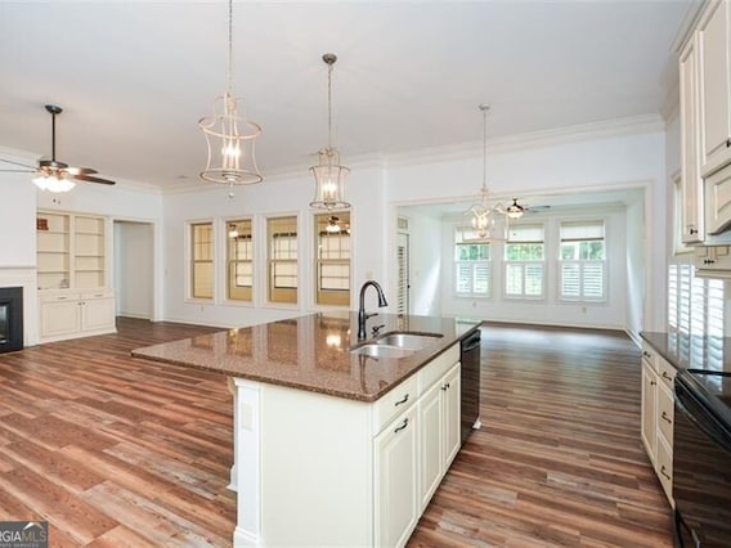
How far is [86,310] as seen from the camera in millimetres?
7130

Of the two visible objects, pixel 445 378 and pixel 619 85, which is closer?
pixel 445 378

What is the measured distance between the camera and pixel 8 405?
3.65m

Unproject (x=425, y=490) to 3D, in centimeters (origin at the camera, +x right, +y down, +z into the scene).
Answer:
(32, 114, 198)

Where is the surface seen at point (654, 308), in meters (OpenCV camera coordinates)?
(3.33, 0.39, 4.23)

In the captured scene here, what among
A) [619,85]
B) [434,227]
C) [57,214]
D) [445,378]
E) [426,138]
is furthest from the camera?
[434,227]

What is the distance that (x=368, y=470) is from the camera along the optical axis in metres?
1.48

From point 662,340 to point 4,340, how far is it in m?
8.02

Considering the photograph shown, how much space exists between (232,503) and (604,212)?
28.3 feet

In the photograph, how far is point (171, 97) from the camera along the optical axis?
393 cm

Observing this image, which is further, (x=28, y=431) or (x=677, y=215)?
(x=677, y=215)

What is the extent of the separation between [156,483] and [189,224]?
22.0ft

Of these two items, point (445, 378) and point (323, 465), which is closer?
point (323, 465)

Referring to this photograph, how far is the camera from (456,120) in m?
4.44

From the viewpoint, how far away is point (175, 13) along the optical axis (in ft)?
8.62

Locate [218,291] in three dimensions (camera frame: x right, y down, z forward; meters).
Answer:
(-2.99, 0.35, 7.83)

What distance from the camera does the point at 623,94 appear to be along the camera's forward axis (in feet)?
12.2

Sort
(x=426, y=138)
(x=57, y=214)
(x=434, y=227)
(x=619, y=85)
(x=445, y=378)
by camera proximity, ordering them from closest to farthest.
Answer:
(x=445, y=378) < (x=619, y=85) < (x=426, y=138) < (x=57, y=214) < (x=434, y=227)

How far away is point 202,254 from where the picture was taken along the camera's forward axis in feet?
27.6

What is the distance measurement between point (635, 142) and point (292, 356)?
186 inches

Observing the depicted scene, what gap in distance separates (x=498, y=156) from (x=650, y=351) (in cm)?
351

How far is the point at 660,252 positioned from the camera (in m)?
4.16

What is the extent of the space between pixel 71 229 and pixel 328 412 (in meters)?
7.74
